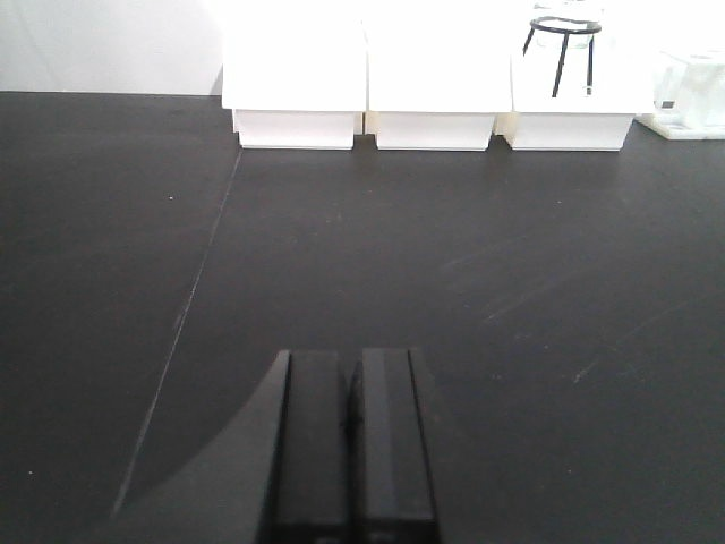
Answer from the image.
Query: Work out how far pixel 278,440 is from the camera's viewpoint. Answer in mm.
Result: 84 mm from the camera.
Query: what depth is pixel 599,456 at
Answer in mm.
Result: Approximately 289 mm.
Query: Tell me which of pixel 104,390 and pixel 397,391 is more distant from the lens.
Result: That's pixel 104,390.
